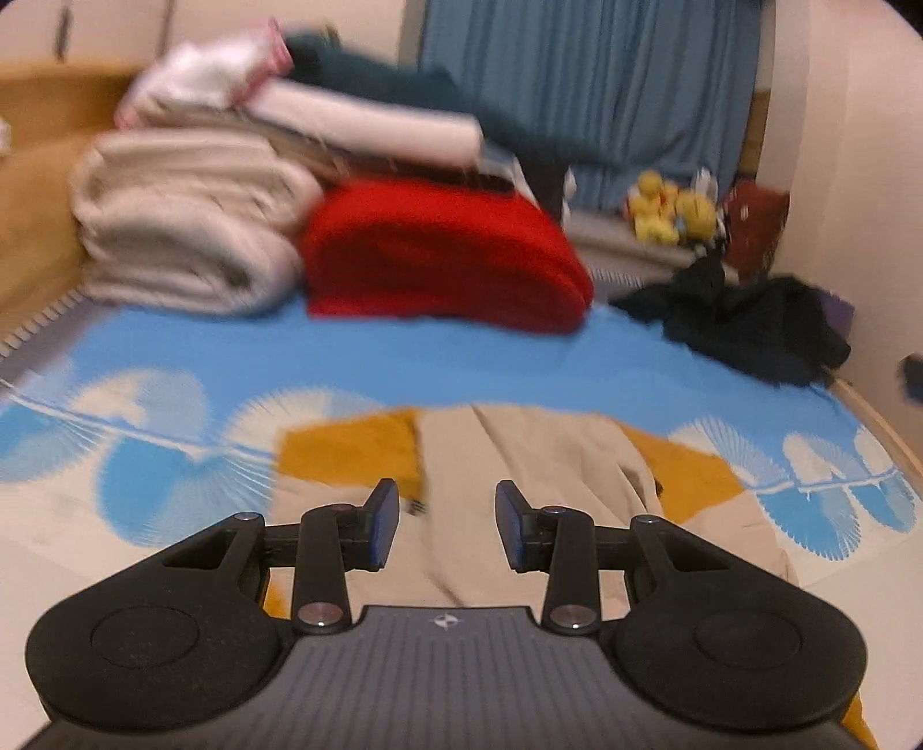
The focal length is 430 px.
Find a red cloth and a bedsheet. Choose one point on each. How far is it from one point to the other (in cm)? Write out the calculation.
Red cloth: at (402, 248), depth ≈ 73.4 cm
Bedsheet: at (145, 436), depth ≈ 45.3 cm
Difference across the image ≈ 43.8 cm
Depth difference = 73.4 - 45.3 = 28.1 cm
Straight-line distance = √(difference across the image² + depth difference²) = √(43.8² + 28.1²) = 52.0 cm
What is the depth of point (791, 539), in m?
0.411
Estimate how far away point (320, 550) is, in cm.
8.0
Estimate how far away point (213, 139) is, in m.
0.659
